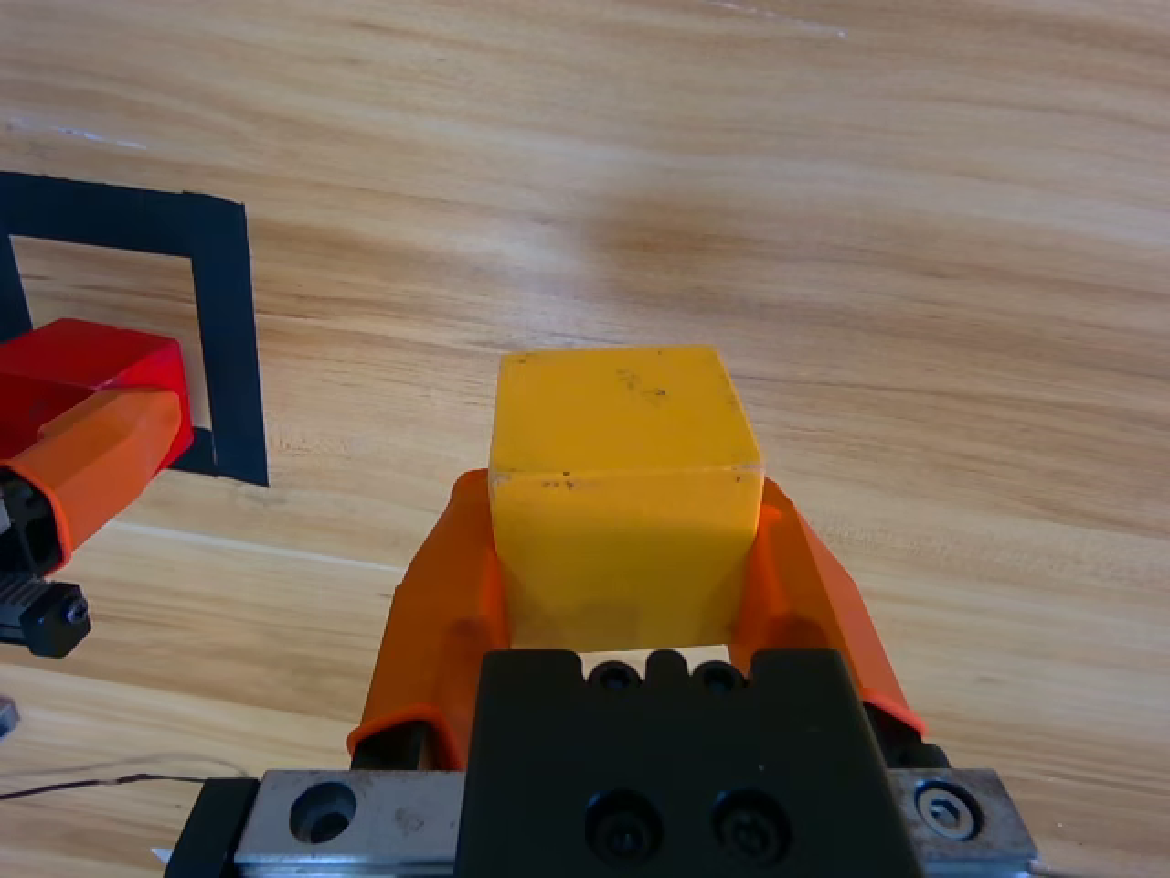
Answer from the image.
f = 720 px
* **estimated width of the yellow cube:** 4.2 centimetres.
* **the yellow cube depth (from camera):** 11.1 centimetres.
